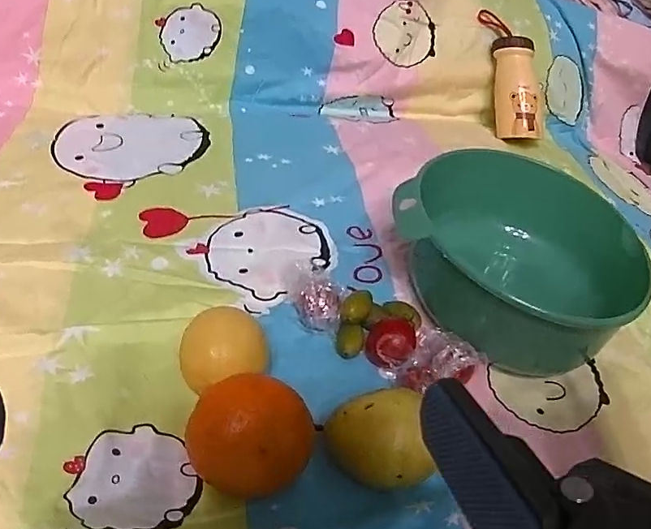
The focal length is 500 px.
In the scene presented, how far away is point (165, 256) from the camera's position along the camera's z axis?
0.368m

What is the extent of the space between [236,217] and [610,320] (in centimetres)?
30.6

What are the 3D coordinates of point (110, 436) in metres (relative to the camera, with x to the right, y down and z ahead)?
(-0.117, 0.099, 0.250)

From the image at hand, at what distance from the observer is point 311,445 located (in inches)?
9.44

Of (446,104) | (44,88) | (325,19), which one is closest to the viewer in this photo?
(44,88)

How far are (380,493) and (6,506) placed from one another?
201mm

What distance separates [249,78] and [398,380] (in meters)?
0.442

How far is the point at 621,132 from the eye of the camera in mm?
752

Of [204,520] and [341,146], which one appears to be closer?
[204,520]

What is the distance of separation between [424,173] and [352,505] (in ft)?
0.801

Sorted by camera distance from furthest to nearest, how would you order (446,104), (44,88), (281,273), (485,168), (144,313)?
(446,104)
(44,88)
(485,168)
(281,273)
(144,313)

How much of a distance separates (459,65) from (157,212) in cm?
46.4

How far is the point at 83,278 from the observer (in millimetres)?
332

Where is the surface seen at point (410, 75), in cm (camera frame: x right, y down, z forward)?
(12.0, -24.6, 62.2)

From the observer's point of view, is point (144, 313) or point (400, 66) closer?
point (144, 313)

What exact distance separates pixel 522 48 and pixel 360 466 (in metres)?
0.585

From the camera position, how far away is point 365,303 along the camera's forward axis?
13.06 inches

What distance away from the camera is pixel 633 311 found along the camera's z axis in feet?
0.938

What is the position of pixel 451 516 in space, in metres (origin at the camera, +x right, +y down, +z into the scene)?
(0.076, 0.139, 0.248)

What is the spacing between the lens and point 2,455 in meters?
0.220

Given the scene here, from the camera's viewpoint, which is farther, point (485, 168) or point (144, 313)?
point (485, 168)

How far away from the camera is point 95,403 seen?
10.36 inches

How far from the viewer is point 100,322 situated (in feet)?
1.008
